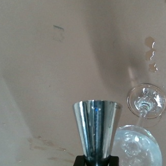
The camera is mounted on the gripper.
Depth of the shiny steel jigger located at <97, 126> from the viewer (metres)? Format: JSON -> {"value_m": 0.143}
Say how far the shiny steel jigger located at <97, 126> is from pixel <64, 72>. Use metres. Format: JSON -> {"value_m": 0.249}
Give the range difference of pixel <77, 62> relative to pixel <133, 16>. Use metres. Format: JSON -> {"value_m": 0.073}
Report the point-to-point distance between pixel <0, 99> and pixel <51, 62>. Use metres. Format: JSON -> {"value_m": 0.188}
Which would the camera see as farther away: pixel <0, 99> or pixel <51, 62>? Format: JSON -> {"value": "pixel <0, 99>"}
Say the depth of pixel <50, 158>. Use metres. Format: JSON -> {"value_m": 0.517}
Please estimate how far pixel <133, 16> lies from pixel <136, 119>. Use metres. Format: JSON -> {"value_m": 0.181}
